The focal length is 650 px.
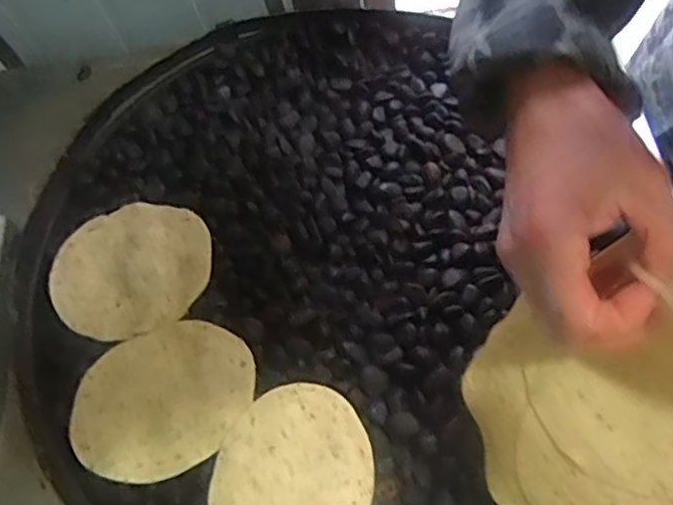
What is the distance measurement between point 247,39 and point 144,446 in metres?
0.401

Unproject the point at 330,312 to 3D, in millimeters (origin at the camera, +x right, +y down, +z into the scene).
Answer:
(-3, 50, 551)

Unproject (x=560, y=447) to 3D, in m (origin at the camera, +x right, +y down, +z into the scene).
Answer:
(0.129, 0.112, 0.364)

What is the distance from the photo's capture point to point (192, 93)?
2.184 ft

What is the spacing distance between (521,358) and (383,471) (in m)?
0.163

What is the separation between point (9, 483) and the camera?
22.57 inches

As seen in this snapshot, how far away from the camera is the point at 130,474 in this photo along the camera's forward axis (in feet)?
1.665

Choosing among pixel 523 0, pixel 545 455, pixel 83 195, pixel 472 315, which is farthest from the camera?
pixel 83 195

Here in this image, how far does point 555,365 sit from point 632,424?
0.052 m

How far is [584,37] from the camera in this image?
29.3cm

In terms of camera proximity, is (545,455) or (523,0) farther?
(545,455)

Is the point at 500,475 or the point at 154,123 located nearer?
the point at 500,475

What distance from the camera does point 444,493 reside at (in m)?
0.476

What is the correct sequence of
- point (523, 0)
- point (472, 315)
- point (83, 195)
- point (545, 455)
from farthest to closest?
point (83, 195) → point (472, 315) → point (545, 455) → point (523, 0)

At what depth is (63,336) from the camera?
570 mm

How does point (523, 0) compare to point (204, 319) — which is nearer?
point (523, 0)

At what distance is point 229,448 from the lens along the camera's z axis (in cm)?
50.3

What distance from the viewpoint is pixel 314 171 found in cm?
61.7

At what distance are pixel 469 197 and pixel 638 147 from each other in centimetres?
30.6

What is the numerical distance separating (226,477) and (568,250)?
331mm

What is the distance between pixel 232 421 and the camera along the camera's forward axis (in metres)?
0.514

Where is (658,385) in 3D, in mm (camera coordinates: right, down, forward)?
(181, 74, 347)

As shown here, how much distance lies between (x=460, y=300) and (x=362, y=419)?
0.413 ft
